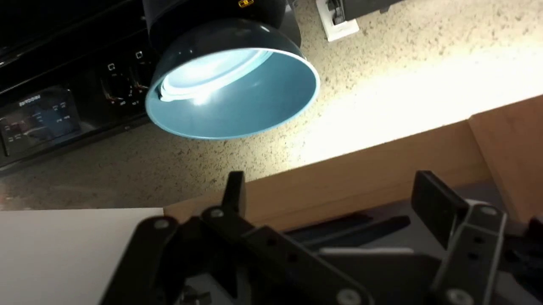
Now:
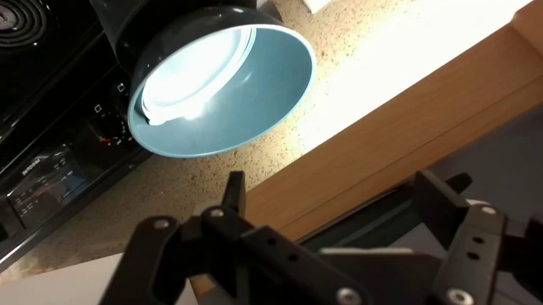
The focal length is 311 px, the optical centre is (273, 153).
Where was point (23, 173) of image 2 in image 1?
[20, 104]
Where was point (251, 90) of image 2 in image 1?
[256, 93]
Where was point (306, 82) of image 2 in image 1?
[306, 101]
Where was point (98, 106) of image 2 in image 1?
[112, 64]
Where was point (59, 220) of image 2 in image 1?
[42, 156]
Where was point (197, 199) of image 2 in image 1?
[178, 174]
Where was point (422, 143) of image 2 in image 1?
[380, 187]
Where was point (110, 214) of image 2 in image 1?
[92, 164]
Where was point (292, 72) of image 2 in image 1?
[297, 90]
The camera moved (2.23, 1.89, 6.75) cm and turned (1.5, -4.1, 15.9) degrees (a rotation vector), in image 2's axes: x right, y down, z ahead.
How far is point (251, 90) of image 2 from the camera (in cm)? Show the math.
In image 1: (256, 93)
Lens distortion: small
Corrected for the turn = (256, 93) rotated by (-1.5, 4.1, -15.9) degrees = (263, 105)
Parallax in y = 105 - 90 = 15 px
Pixels from centre = 105 - 153 = -48 px
Depth = (focal length * move down - pixels from centre * move ahead) / parallax = (311 * 1.89 - (-48) * 6.75) / 15 = (587.79 - (-324)) / 15 = 911.79 / 15 = 60.8 cm
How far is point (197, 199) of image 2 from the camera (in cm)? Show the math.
In image 1: (178, 174)
Lens distortion: small
Corrected for the turn = (178, 174) rotated by (-1.5, 4.1, -15.9) degrees = (212, 203)
Parallax in x = 212 - 197 = 15 px
Pixels from centre = 212 - 273 = -61 px
Depth = (focal length * move right - pixels from centre * move ahead) / parallax = (311 * 2.23 - (-61) * 6.75) / 15 = (693.53 - (-411.75)) / 15 = 1105.28 / 15 = 73.7 cm
